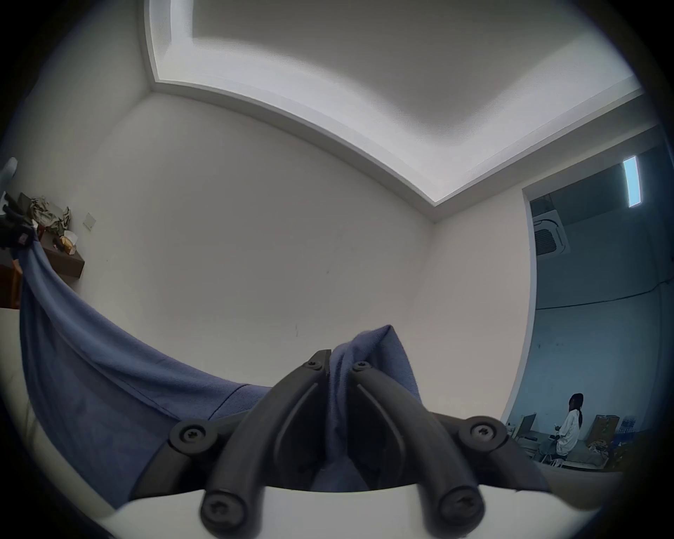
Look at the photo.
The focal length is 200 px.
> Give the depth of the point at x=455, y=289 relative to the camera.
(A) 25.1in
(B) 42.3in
B
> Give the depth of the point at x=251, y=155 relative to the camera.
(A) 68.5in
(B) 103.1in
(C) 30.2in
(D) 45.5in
D
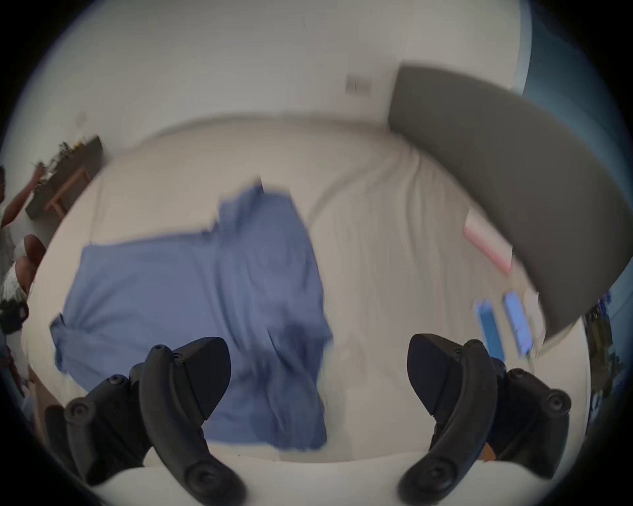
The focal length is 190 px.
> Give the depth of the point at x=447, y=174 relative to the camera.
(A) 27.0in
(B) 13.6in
A
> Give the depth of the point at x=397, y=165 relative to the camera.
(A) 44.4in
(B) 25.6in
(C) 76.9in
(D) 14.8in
B
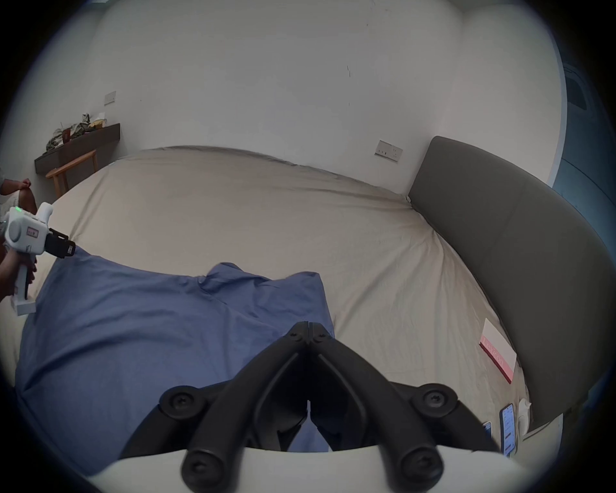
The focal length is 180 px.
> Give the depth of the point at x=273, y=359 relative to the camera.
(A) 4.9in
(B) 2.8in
B
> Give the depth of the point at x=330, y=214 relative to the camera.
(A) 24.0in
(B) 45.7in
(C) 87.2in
A
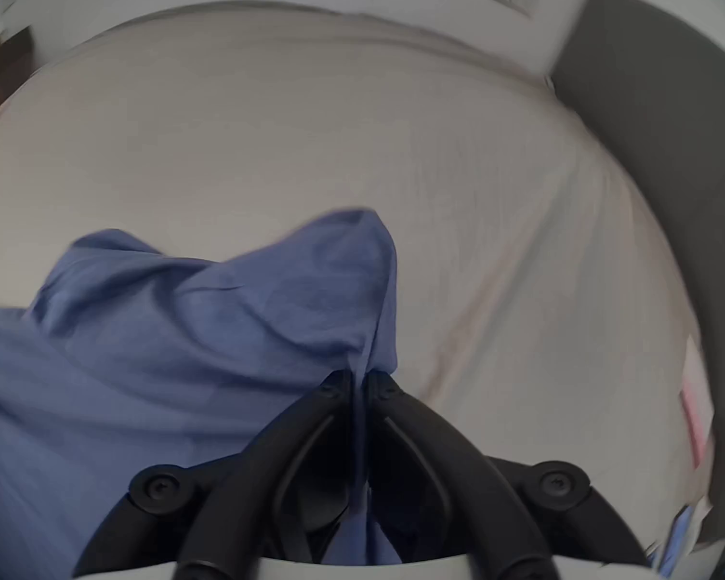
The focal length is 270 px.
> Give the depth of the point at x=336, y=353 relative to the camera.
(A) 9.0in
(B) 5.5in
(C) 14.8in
B
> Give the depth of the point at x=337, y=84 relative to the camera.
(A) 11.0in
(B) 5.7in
A
